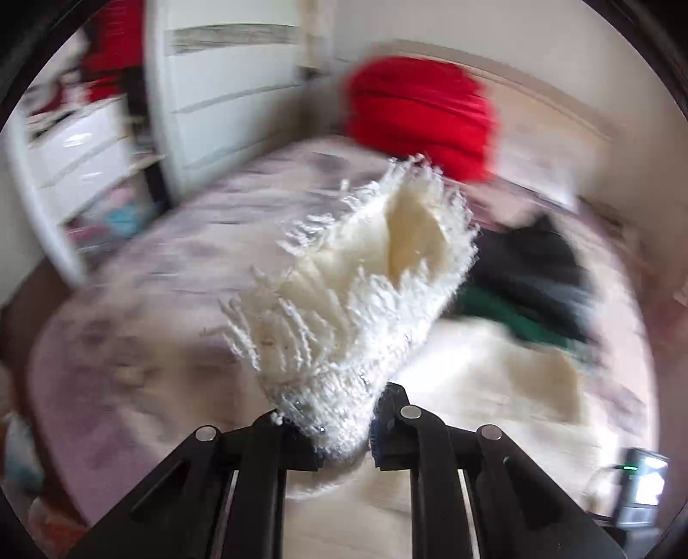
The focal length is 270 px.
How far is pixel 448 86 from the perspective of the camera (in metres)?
0.750

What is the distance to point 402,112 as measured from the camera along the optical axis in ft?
2.704

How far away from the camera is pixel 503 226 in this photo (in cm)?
69.5

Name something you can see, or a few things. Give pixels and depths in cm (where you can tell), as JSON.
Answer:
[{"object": "red cushion", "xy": [421, 112], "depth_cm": 79.9}, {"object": "bed", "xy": [142, 309], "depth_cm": 43.1}, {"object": "wardrobe", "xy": [224, 86], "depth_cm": 106.9}, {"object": "jacket", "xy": [365, 284]}]

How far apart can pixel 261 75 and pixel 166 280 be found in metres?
1.569

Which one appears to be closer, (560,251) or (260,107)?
(560,251)

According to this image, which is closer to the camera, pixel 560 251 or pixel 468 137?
pixel 560 251

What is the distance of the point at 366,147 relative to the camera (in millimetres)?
1064

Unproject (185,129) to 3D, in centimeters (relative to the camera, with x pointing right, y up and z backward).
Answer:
(-88.0, 90.4, -104.8)

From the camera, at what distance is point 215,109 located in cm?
113.1

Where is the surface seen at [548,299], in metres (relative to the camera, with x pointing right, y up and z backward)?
(0.326, -0.009, -0.336)

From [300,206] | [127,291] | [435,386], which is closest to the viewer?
[435,386]

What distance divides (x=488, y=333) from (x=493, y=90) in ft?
4.970

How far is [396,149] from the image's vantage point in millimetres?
924

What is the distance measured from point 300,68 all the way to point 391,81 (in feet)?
3.705

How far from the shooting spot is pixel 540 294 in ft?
1.131

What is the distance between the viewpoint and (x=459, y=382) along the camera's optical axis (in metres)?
0.330

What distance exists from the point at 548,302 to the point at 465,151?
74.2cm
